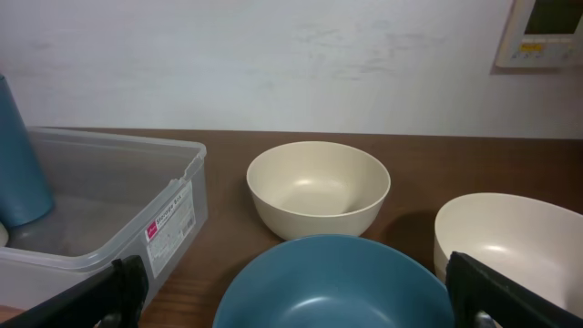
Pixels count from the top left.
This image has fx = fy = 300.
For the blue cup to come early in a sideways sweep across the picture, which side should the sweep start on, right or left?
left
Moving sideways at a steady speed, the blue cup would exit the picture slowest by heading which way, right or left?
right
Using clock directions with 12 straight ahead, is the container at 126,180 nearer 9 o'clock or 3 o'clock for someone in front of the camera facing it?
3 o'clock
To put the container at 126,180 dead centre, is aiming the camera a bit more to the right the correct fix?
no
